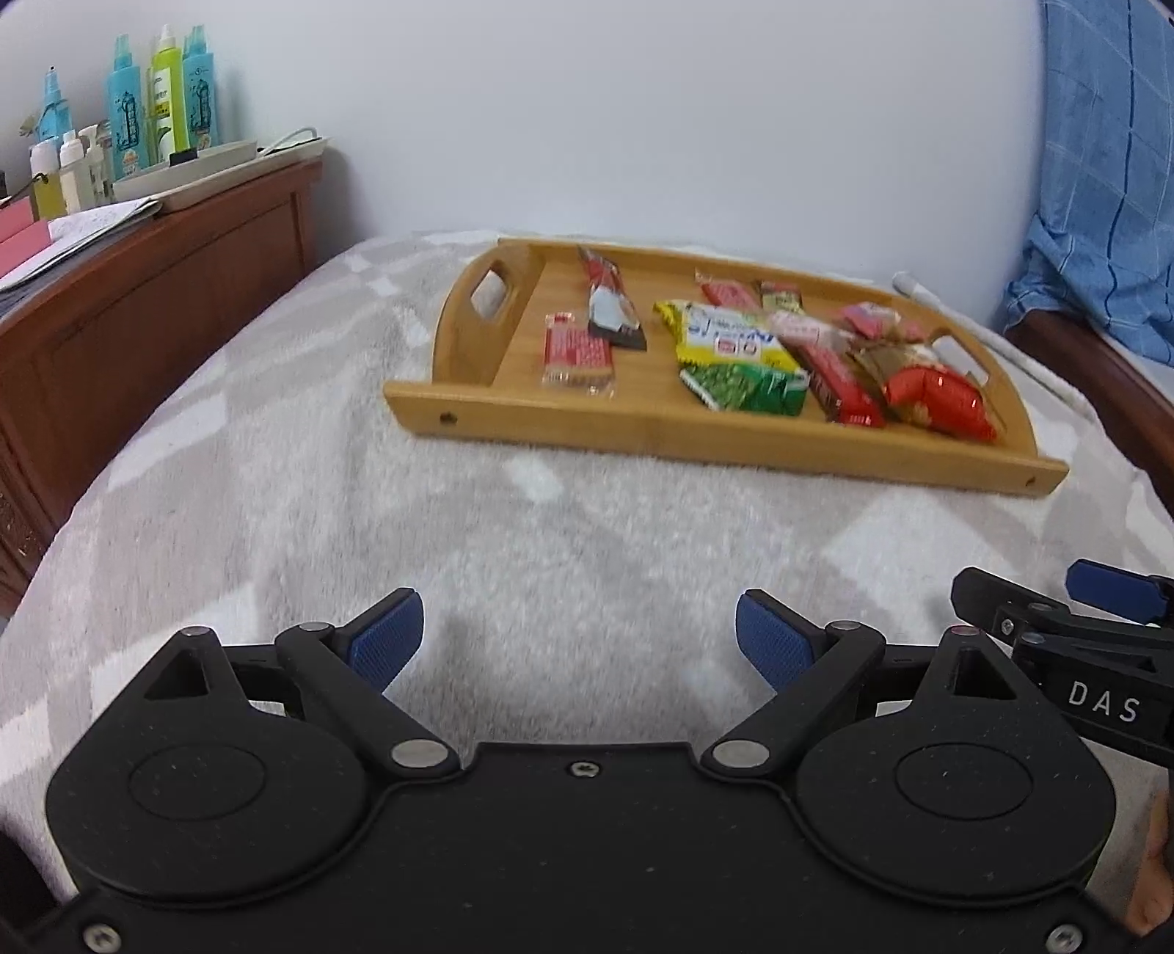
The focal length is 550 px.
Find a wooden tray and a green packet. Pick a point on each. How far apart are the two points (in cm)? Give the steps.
Wooden tray: pixel (486, 392), depth ≈ 23.8 cm
Green packet: pixel (760, 389), depth ≈ 25.1 cm
Gap across the image ≈ 12.7 cm
Depth gap = 25.1 − 23.8 = 1.3 cm
Total distance = √(gap across the image² + depth gap²) = √(12.7² + 1.3²) = 12.8 cm
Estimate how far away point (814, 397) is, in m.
0.289
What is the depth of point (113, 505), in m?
0.224
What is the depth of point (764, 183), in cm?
58.2
